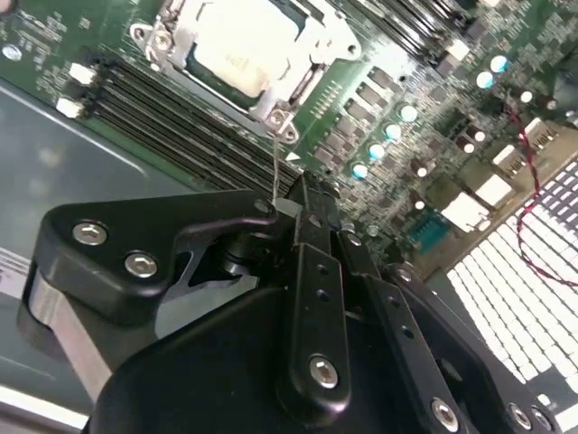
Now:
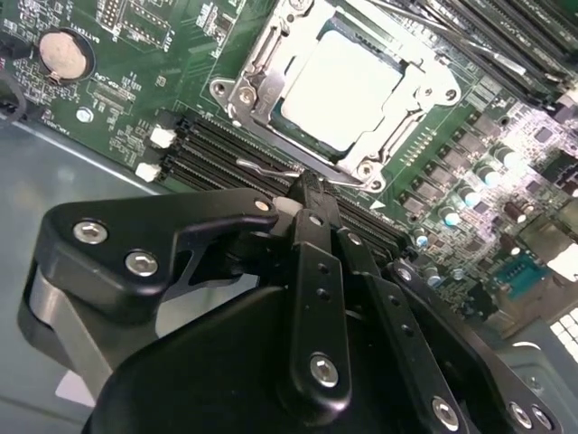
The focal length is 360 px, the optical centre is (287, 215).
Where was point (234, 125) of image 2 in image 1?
[154, 70]
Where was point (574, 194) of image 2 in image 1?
[466, 150]
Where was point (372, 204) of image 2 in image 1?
[288, 156]
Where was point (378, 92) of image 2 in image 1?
[280, 41]
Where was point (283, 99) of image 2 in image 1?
[196, 44]
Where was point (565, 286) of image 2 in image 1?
[462, 237]
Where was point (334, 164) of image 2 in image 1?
[248, 111]
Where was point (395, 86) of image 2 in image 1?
[296, 36]
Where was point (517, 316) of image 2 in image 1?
[423, 269]
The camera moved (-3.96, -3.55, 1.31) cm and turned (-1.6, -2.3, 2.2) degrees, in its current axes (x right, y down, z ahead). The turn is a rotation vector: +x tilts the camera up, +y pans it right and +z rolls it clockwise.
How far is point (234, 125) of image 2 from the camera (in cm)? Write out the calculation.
Same point in image 1: (154, 70)
Lens distortion: small
Without the rotation = (154, 70) rotated by (1.6, 2.3, -2.2) degrees = (163, 65)
Shift in x = 163 - 234 = -71 px
Pixels from centre = 163 - 287 = -124 px
Depth = (focal length * move right - pixels from centre * move ahead) / shift = (360 * (-3.96) - (-124) * 1.31) / (-71) = (-1425.6 - (-162.44)) / (-71) = -1263.16 / (-71) = 17.8 cm
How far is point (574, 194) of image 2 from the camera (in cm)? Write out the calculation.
Same point in image 1: (466, 150)
Lens distortion: small
Without the rotation = (466, 150) rotated by (1.6, 2.3, -2.2) degrees = (483, 131)
Shift in x = 483 - 574 = -91 px
Pixels from centre = 483 - 287 = 196 px
Depth = (focal length * move right - pixels from centre * move ahead) / shift = (360 * (-3.96) - 196 * 1.31) / (-91) = (-1425.6 - 256.76) / (-91) = -1682.36 / (-91) = 18.5 cm
